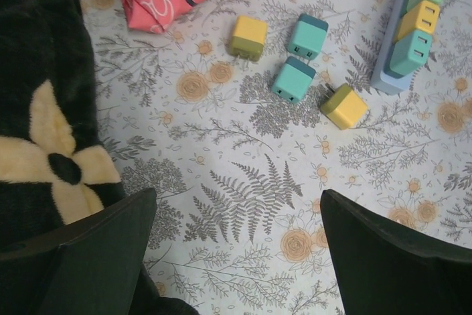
If the light blue power strip seen at 392,85 is going to bump into the teal plug seen at 295,75 by moving sideways, it has to move which way in the picture, left or right? Answer in JSON. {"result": "left"}
To pan the camera from the light blue power strip seen at 392,85 toward the teal plug seen at 295,75, which way should it turn, right or left? Answer in JSON. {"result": "left"}
